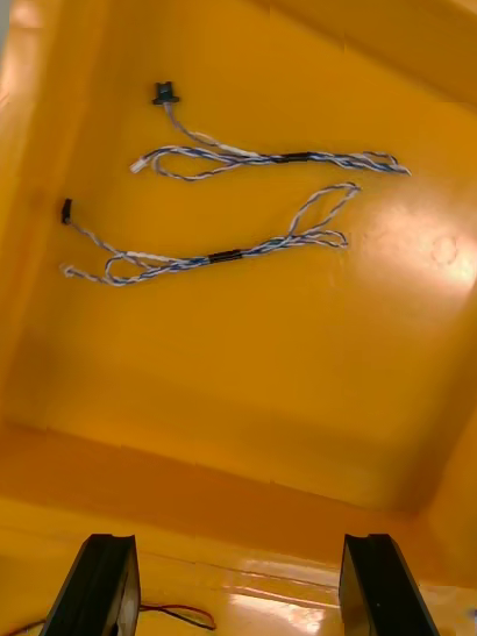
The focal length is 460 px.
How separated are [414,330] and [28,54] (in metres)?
0.256

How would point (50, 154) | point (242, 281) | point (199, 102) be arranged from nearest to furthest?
point (50, 154) < point (199, 102) < point (242, 281)

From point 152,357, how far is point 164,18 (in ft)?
0.601

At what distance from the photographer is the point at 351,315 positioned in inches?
11.41

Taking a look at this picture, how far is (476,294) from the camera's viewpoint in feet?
0.985

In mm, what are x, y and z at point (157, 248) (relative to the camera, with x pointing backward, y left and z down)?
(-262, 46, -40)

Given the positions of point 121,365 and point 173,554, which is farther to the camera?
point 121,365

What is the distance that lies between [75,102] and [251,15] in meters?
0.104

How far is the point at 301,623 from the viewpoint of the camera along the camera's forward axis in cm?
34.1

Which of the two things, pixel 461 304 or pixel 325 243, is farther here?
pixel 461 304

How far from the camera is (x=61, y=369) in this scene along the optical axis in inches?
10.62

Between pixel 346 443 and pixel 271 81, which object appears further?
pixel 346 443

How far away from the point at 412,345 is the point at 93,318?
203 mm

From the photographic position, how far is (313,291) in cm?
28.2

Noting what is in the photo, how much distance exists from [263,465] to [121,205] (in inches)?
7.37

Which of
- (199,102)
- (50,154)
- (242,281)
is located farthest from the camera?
(242,281)

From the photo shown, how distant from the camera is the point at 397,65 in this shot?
255 millimetres

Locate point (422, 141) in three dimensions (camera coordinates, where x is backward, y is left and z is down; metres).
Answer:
(-0.270, -0.109, -0.104)

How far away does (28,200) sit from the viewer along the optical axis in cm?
20.4

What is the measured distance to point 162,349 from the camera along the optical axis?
276 millimetres

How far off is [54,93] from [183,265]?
0.106 metres

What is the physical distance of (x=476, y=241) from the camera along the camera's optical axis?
29.0 cm

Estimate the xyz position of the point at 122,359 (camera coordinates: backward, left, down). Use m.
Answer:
(-0.274, 0.069, 0.025)
